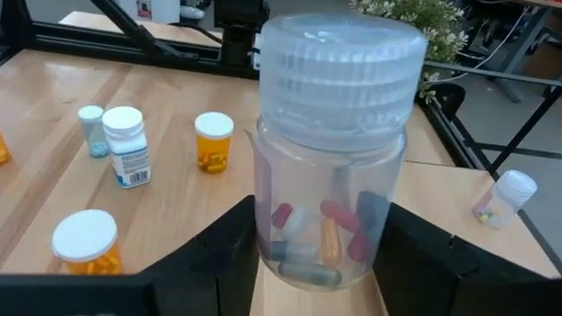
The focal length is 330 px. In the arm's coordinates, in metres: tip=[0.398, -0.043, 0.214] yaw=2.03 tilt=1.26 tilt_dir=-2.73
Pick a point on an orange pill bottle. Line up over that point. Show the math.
Orange pill bottle: pixel (85, 236)
Spot straight below the gripper: (310, 205)
Offset right in the image ≈ -0.140 m
Offset up in the image ≈ 0.082 m (as if seen from straight overhead; perspective puts the point's pixel below the landing spot)
Image right, in the arm's axes = (cos(yaw), sin(yaw)) = (cos(2.03), sin(2.03)) = (-0.443, 0.896)
Image up, in the arm's axes = (-sin(yaw), cos(yaw)) = (-0.896, -0.443)
Move = offset right × image right + offset up × image up = -0.140 × (-0.443, 0.896) + 0.082 × (-0.896, -0.443) = (-0.011, -0.162) m
Target = tip + move = (0.398, -0.043) + (-0.011, -0.162) = (0.387, -0.205) m
Length of the move = √((-0.011)² + (-0.162)²) = 0.162 m
Already lined up (within 0.02 m)? 0.162 ≥ 0.02, so no
